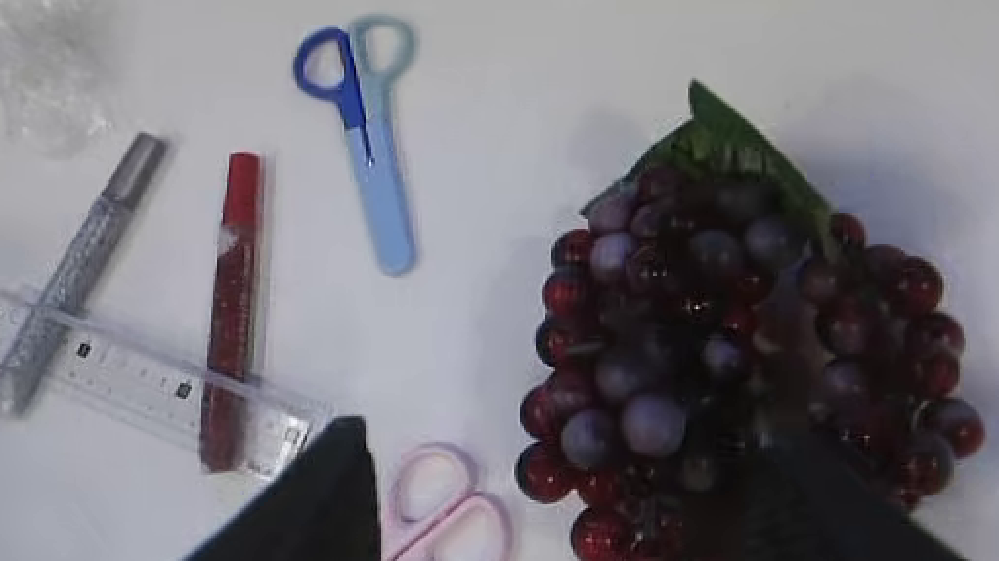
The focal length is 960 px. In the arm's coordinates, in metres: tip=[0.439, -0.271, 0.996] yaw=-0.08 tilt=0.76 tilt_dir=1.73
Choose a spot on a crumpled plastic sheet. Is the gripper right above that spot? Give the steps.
Crumpled plastic sheet: pixel (26, 55)
Spot straight below the gripper: (674, 497)
Error right in the picture ≈ -0.305 m
Error up in the picture ≈ 0.215 m
Picture right, in the arm's axes = (cos(yaw), sin(yaw)) = (cos(-0.08), sin(-0.08)) = (0.997, -0.080)
Picture up, in the arm's axes = (-sin(yaw), cos(yaw)) = (0.080, 0.997)
Move = error right × picture right + error up × picture up = -0.305 × (0.997, -0.080) + 0.215 × (0.080, 0.997) = (-0.287, 0.239) m
Target = tip + move = (0.439, -0.271) + (-0.287, 0.239) = (0.152, -0.032) m
Distance to move = √((-0.287)² + 0.239²) = 0.373 m
Lined up (within 0.02 m)? 0.373 ≥ 0.02, so no
